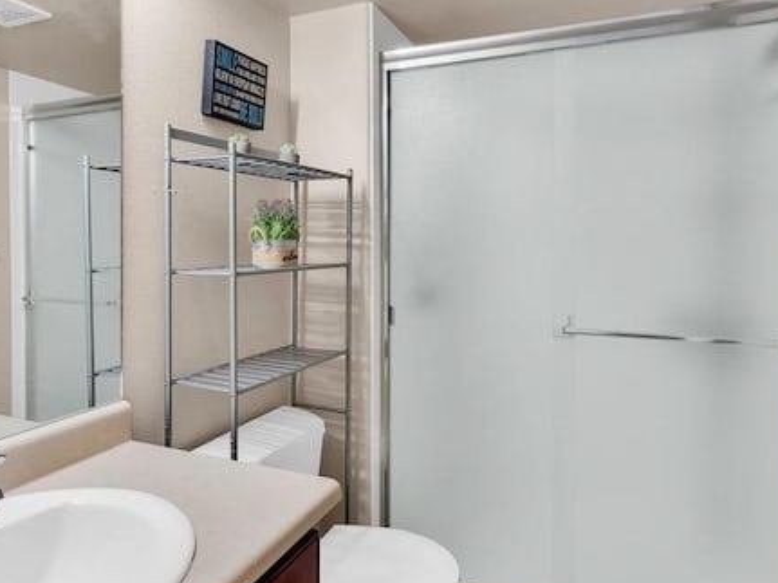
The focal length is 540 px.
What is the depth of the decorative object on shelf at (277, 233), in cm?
167.6
